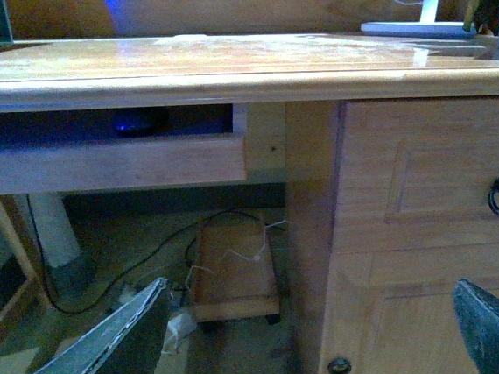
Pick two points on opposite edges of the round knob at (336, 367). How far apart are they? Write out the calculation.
Real span ≈ 4.0 cm
Endpoints: (329, 371), (350, 361)
Apparent span = √((350 − 329)² + (371 − 361)²) = 23 px
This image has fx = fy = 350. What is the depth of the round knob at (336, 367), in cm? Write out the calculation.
Depth = focal length × real span / apparent span = 350 × 4.0 / 23 = 60.9 cm
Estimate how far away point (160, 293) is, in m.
0.093
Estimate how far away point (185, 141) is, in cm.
34.6
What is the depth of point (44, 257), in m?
1.204
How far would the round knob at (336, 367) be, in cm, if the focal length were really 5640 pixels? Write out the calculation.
Depth = focal length × real span / apparent span = 5640 × 4.0 / 23 = 980.9 cm
